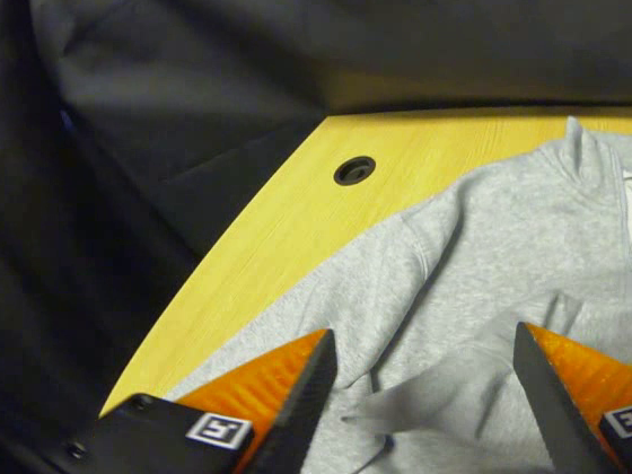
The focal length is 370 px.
depth of the spot at pixel (222, 366) = 30.6 cm.
the spot at pixel (508, 450) depth value = 15.8 cm.
range to the spot at pixel (178, 307) = 40.2 cm.
the spot at pixel (351, 272) camera depth = 31.3 cm.
depth of the spot at pixel (613, 410) = 6.5 cm.
the spot at pixel (191, 289) z distance from camera = 41.7 cm.
camera depth of the spot at pixel (292, 268) = 36.9 cm.
